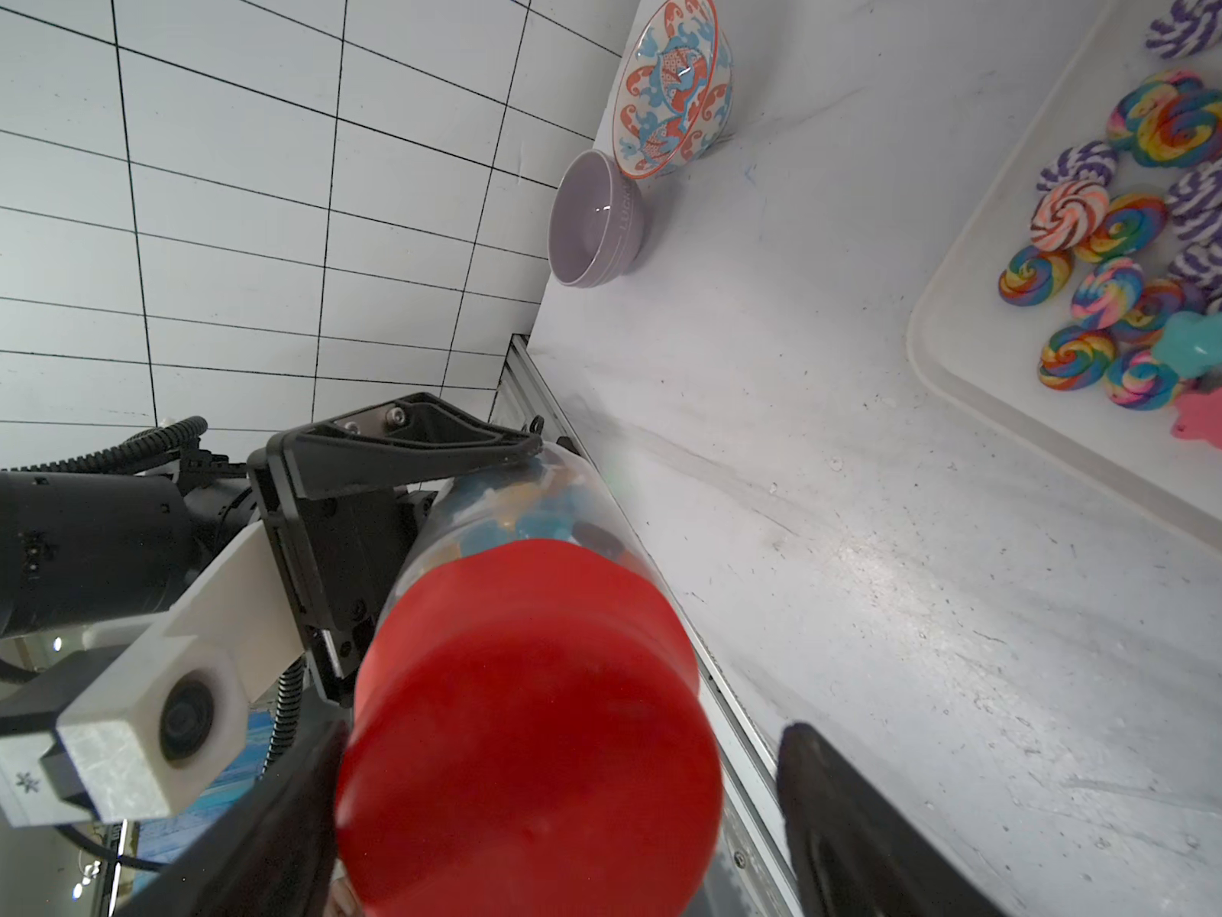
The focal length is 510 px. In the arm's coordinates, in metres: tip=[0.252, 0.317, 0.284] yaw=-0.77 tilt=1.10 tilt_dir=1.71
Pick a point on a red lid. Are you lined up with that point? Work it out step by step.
Red lid: pixel (530, 716)
Spot straight below the gripper: (564, 751)
Gap right in the picture ≈ 0.015 m, ignoring height (the point only appears left of the landing spot because of the viewpoint)
Gap up in the picture ≈ 0.013 m
Picture right, in the arm's axes = (cos(yaw), sin(yaw)) = (cos(-0.77), sin(-0.77)) = (0.718, -0.696)
Picture up, in the arm's axes = (-sin(yaw), cos(yaw)) = (0.696, 0.718)
Move = gap right × picture right + gap up × picture up = 0.015 × (0.718, -0.696) + 0.013 × (0.696, 0.718) = (0.020, -0.001) m
New position = tip + move = (0.252, 0.317) + (0.020, -0.001) = (0.272, 0.316) m
Length of the move = √(0.020² + (-0.001)²) = 0.02002 m
Lined up (within 0.02 m)? 0.02002 ≥ 0.02, so no
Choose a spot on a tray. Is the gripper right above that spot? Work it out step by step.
Tray: pixel (931, 349)
Spot straight below the gripper: (564, 751)
Gap right in the picture ≈ -0.038 m, ignoring height (the point only appears right of the landing spot because of the viewpoint)
Gap up in the picture ≈ 0.129 m
Picture right, in the arm's axes = (cos(yaw), sin(yaw)) = (cos(-0.77), sin(-0.77)) = (0.718, -0.696)
Picture up, in the arm's axes = (-sin(yaw), cos(yaw)) = (0.696, 0.718)
Move = gap right × picture right + gap up × picture up = -0.038 × (0.718, -0.696) + 0.129 × (0.696, 0.718) = (0.062, 0.119) m
New position = tip + move = (0.252, 0.317) + (0.062, 0.119) = (0.314, 0.436) m
Length of the move = √(0.062² + 0.119²) = 0.134 m
Lined up (within 0.02 m)? 0.134 ≥ 0.02, so no
